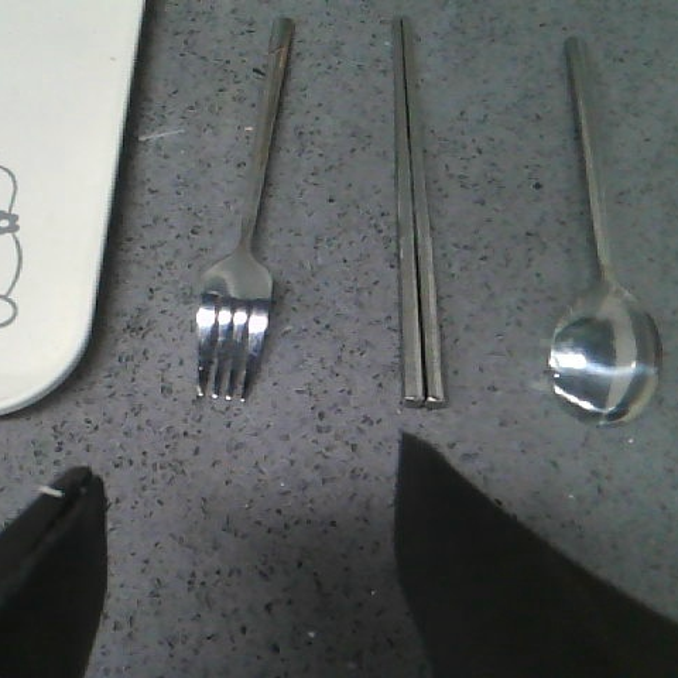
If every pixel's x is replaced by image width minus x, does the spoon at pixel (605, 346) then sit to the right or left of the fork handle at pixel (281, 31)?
left
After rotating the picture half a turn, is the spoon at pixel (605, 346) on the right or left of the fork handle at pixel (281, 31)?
left
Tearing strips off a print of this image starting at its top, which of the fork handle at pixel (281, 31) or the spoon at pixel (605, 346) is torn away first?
the fork handle
